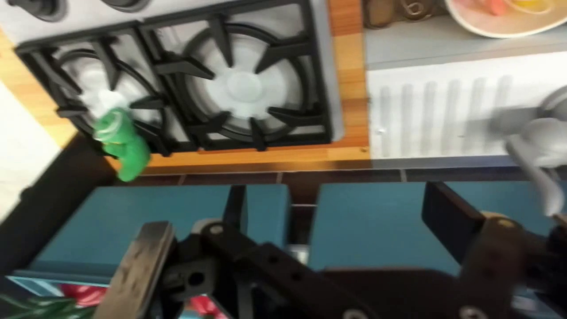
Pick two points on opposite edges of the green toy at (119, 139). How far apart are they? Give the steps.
Physical size ≈ 6.4 cm
Edge pixels: (104, 114), (140, 173)
Size in the image = √((140 − 104)² + (173 − 114)²) = 69 px
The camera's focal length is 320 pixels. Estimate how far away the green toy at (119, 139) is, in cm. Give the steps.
Depth = focal length × physical size ÷ size in the image = 320 × 6.4 ÷ 69 = 29.7 cm
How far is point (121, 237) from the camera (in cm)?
31.9
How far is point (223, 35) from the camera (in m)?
0.24
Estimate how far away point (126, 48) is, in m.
0.28
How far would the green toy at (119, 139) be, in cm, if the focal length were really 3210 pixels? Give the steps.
Depth = focal length × physical size ÷ size in the image = 3210 × 6.4 ÷ 69 = 297.7 cm
